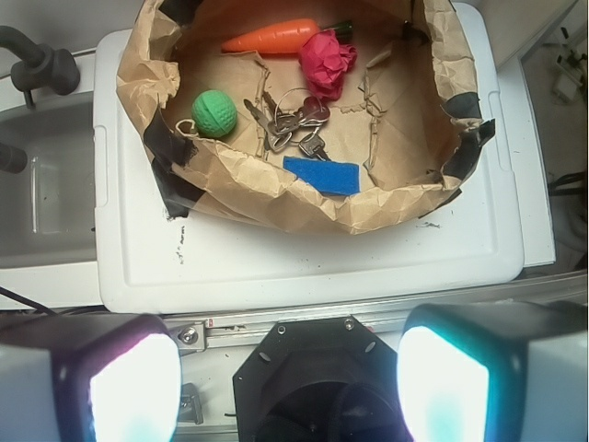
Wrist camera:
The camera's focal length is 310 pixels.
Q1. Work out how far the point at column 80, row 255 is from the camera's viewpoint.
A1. 32.2 centimetres

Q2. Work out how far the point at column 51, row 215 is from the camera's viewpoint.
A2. 32.9 centimetres

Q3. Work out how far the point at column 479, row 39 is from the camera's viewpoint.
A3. 29.2 centimetres

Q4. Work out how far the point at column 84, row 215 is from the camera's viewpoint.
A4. 32.6 centimetres

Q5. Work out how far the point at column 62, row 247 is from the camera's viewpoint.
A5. 32.4 centimetres

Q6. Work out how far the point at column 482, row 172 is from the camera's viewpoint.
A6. 28.8 centimetres

